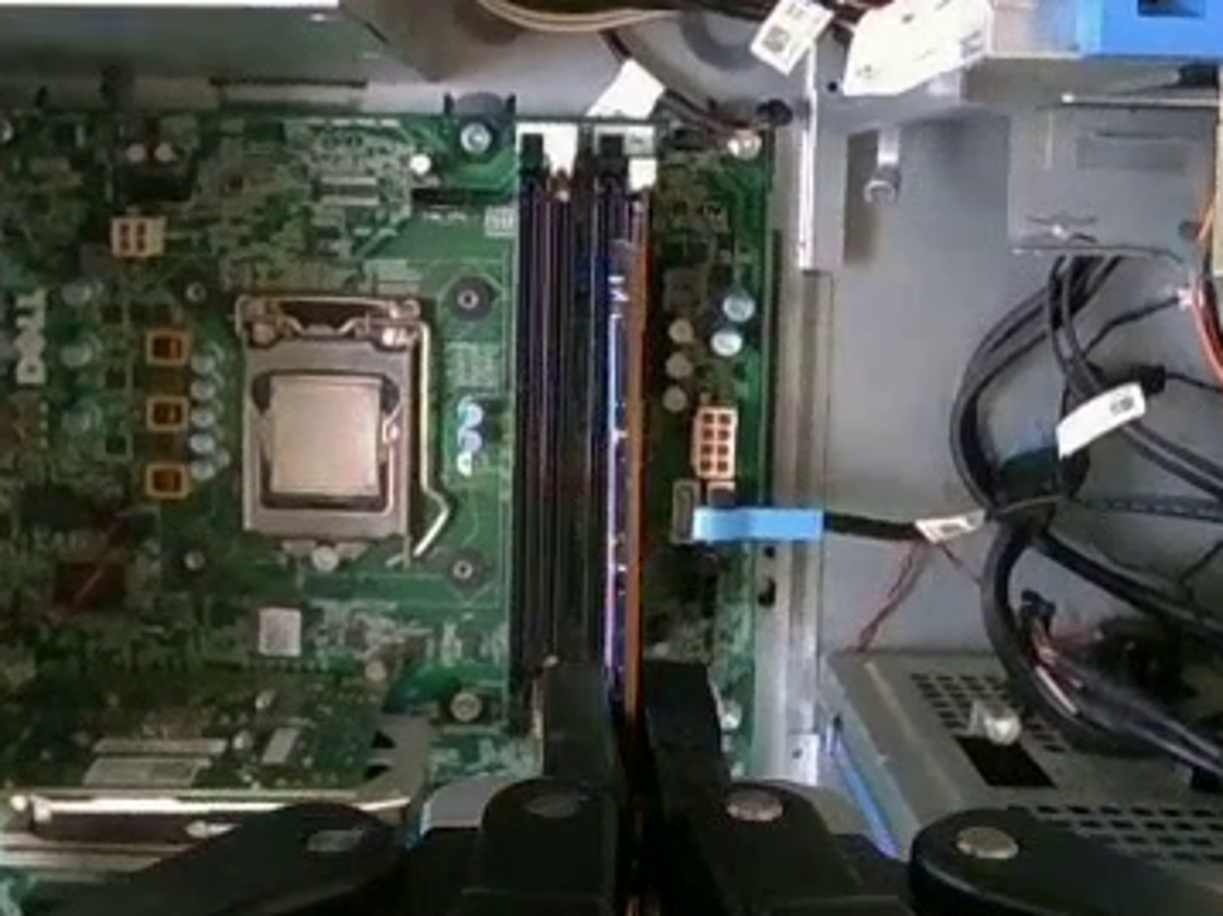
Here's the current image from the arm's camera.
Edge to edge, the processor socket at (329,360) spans 4.6 centimetres.
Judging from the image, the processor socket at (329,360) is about 6.5 centimetres long.
